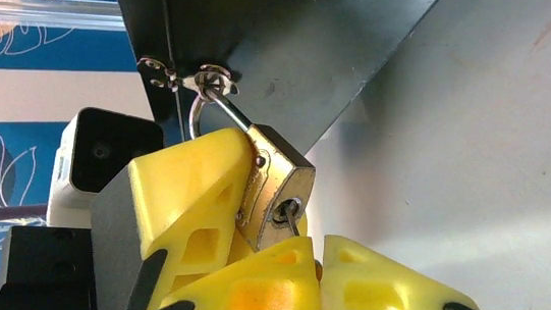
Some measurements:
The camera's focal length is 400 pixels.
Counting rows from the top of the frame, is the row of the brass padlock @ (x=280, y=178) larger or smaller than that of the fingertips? The row number is smaller for the brass padlock @ (x=280, y=178).
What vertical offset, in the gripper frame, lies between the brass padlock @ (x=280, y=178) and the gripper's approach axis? Just 7mm up.
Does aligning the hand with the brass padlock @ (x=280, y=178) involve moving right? no
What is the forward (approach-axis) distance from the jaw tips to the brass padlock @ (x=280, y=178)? About 22mm.
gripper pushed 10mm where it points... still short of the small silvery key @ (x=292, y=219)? yes
